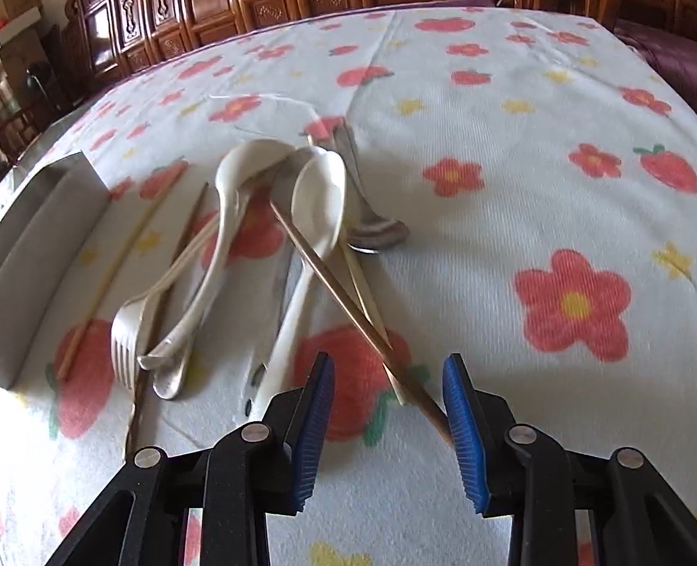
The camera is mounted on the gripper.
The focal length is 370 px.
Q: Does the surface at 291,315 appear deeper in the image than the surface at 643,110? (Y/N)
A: N
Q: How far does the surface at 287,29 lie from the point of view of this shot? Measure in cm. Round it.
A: 50 centimeters from the camera.
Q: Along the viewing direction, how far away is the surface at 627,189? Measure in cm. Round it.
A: That's 16 centimeters.
